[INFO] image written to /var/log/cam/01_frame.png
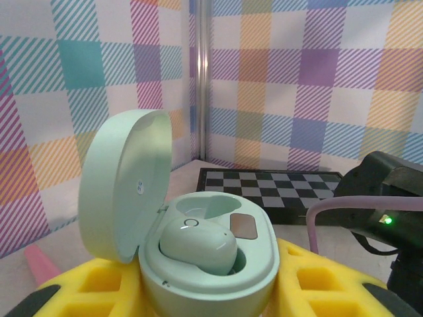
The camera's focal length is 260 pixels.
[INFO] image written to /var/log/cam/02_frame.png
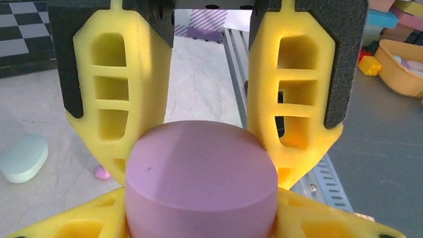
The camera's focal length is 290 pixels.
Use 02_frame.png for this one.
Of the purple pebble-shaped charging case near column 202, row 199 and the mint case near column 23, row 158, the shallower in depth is the purple pebble-shaped charging case.
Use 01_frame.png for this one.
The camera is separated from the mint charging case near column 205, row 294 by 2.2 inches.
